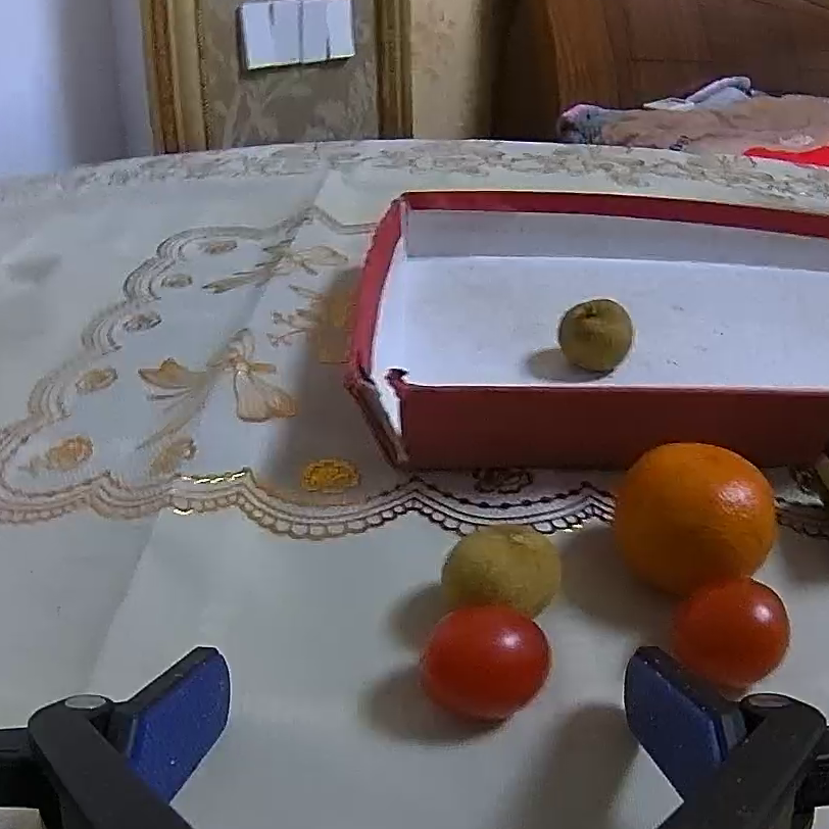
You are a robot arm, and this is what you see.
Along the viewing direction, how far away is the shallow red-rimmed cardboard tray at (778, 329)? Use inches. 12.7
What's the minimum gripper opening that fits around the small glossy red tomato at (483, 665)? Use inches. 1.0
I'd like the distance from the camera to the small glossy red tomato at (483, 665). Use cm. 15.5
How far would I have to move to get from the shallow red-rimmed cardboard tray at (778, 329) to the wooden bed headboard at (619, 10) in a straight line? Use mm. 1218
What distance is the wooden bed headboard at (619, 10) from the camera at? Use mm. 1215
